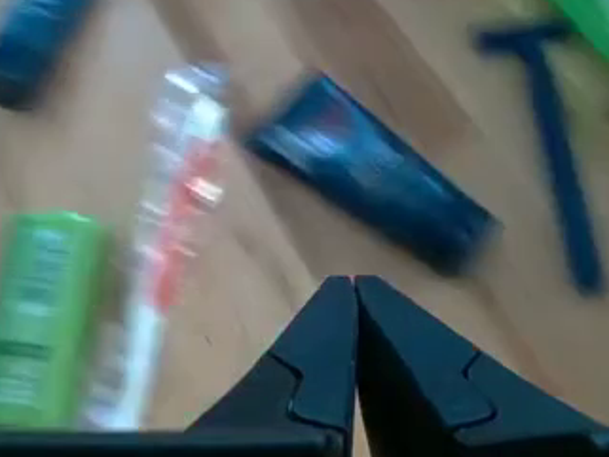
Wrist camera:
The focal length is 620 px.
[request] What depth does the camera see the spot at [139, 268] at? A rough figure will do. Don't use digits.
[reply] Twenty-four centimetres
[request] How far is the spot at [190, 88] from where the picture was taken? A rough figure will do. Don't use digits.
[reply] Twenty-six centimetres
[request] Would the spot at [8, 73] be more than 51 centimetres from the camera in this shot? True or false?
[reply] False
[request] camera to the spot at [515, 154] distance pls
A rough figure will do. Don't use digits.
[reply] Twenty-four centimetres
